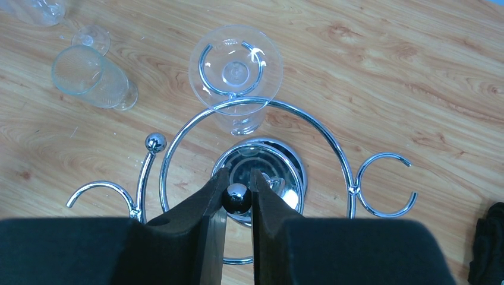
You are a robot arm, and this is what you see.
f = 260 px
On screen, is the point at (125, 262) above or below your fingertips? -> below
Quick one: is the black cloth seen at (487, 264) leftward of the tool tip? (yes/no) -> no
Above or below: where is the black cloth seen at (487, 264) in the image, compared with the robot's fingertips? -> below
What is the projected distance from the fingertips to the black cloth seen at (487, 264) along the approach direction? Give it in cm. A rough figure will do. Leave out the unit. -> 2
